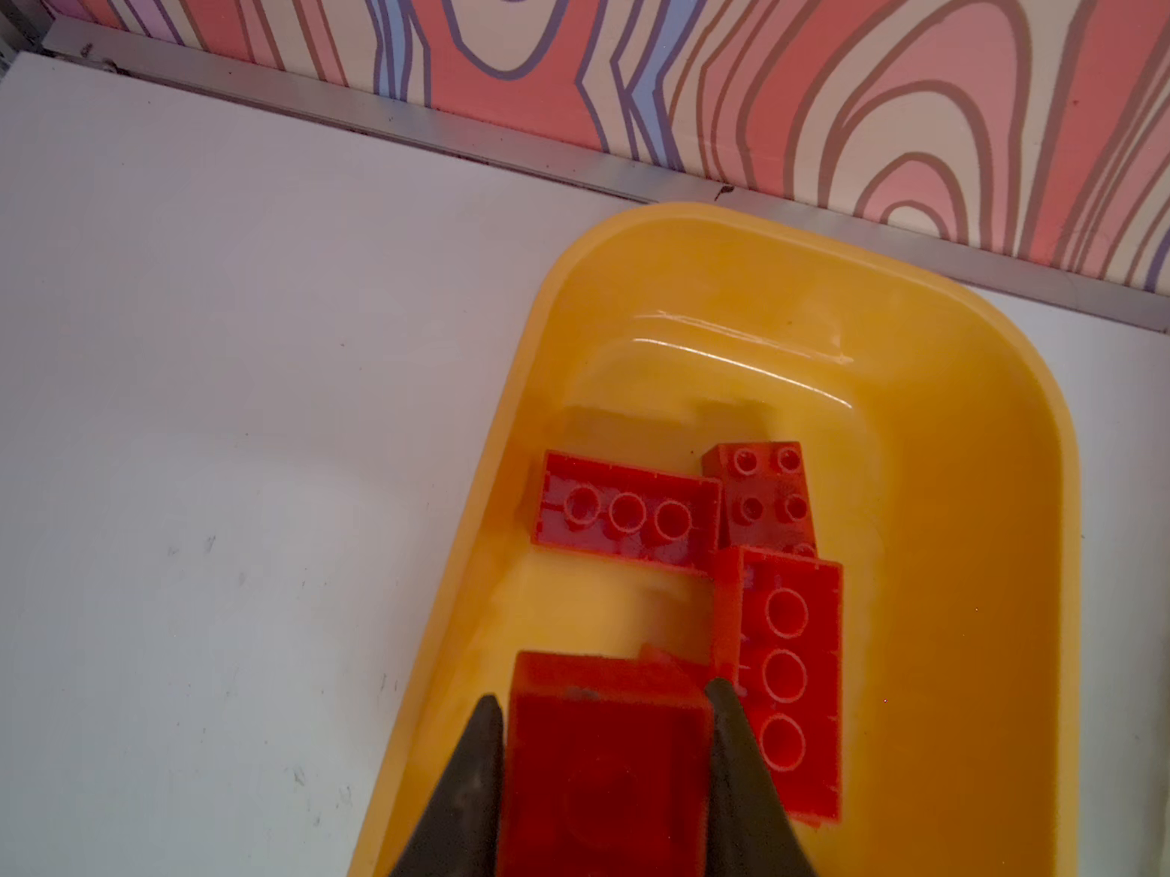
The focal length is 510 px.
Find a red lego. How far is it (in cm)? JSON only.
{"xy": [609, 724], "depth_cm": 7.3}
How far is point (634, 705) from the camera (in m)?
0.073
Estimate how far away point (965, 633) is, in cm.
15.9
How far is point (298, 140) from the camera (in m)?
0.236
